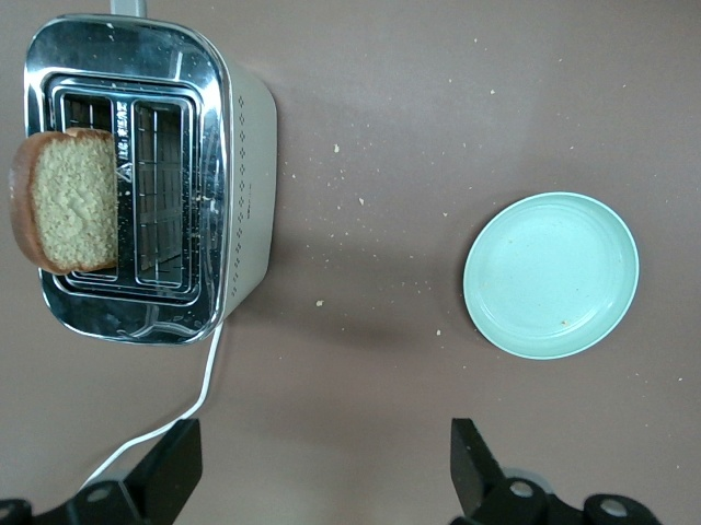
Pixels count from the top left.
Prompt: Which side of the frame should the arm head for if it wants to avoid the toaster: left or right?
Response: right

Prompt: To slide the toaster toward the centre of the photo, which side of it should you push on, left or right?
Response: left

